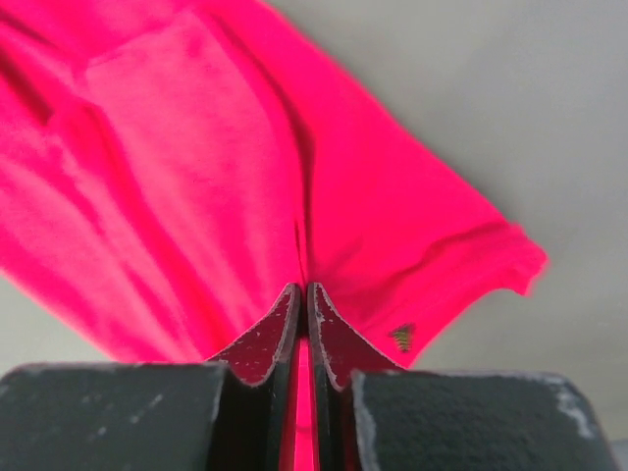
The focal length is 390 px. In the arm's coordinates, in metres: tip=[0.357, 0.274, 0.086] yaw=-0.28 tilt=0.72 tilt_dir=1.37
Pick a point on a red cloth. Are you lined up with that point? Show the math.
Red cloth: at (194, 164)
Spot straight below the gripper: (313, 260)
Error right in the picture ≈ -0.061 m
Error up in the picture ≈ 0.050 m
Picture right, in the arm's axes = (cos(yaw), sin(yaw)) = (cos(-0.28), sin(-0.28)) = (0.961, -0.276)
Picture up, in the arm's axes = (-sin(yaw), cos(yaw)) = (0.276, 0.961)
Move = error right × picture right + error up × picture up = -0.061 × (0.961, -0.276) + 0.050 × (0.276, 0.961) = (-0.045, 0.065) m
New position = tip + move = (0.357, 0.274) + (-0.045, 0.065) = (0.312, 0.339) m
Length of the move = √((-0.045)² + 0.065²) = 0.079 m
Lined up (within 0.02 m)? 0.079 ≥ 0.02, so no
